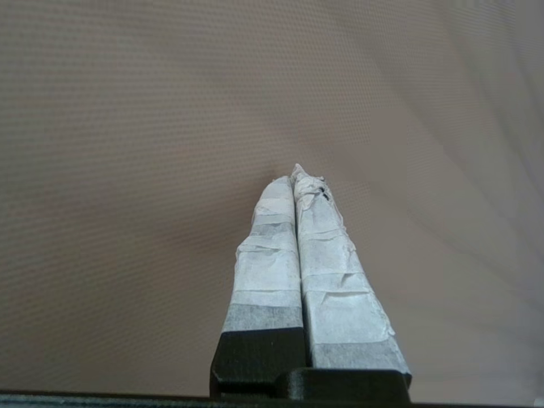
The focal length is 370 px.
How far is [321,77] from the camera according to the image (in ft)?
0.63

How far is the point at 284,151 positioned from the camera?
0.594 ft

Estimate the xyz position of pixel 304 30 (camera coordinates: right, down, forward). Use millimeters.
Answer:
(15, -84, 176)

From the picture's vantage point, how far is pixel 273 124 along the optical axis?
0.568 ft

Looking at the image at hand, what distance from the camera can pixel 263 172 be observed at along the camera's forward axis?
0.17 meters

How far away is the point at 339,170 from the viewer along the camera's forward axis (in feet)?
0.69

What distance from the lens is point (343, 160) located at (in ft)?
0.70

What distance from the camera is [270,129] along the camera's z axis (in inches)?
6.76

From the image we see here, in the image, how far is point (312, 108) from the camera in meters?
0.19

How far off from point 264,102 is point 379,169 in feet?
0.34

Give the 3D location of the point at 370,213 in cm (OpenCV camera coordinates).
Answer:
(6.3, 0.6, 23.5)

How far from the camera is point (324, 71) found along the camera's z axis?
0.629 ft

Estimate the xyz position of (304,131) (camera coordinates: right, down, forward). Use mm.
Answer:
(16, -37, 189)
